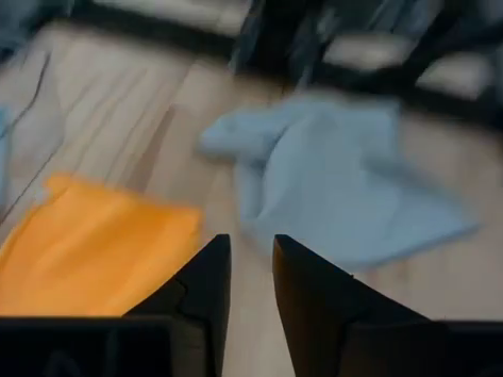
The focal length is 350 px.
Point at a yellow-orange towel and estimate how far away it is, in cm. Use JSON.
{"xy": [101, 244], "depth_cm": 32.9}
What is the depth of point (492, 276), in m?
0.373
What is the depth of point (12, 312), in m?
0.290
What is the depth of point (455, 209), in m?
0.411
